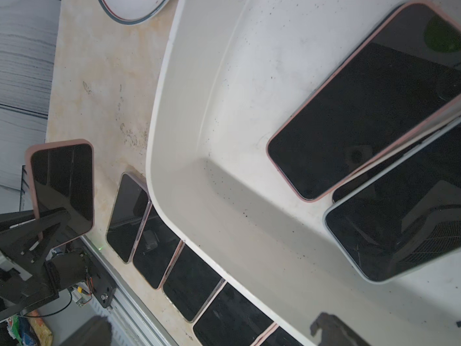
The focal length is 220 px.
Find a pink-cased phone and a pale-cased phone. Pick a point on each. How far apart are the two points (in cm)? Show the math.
Pink-cased phone: at (379, 100), depth ≈ 17.2 cm
Pale-cased phone: at (434, 188), depth ≈ 16.4 cm
Difference across the image ≈ 7.4 cm
Depth difference = 17.2 - 16.4 = 0.8 cm
Straight-line distance = √(difference across the image² + depth difference²) = √(7.4² + 0.8²) = 7.4 cm
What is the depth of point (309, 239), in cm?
23.8
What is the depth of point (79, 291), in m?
0.492
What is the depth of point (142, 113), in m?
0.341
